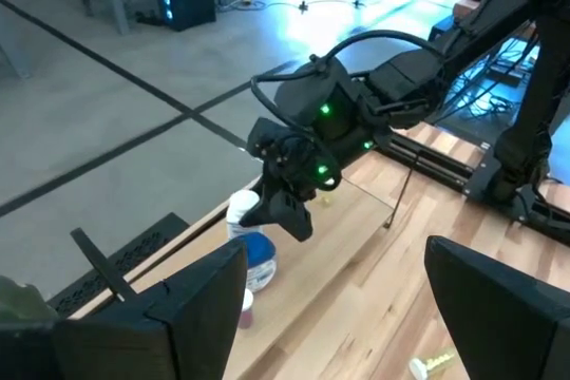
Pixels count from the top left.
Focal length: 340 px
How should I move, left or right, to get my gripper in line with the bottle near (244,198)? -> left
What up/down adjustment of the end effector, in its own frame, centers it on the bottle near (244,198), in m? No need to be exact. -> 0.11 m down
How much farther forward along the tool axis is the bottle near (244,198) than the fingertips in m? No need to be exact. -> roughly 0.33 m
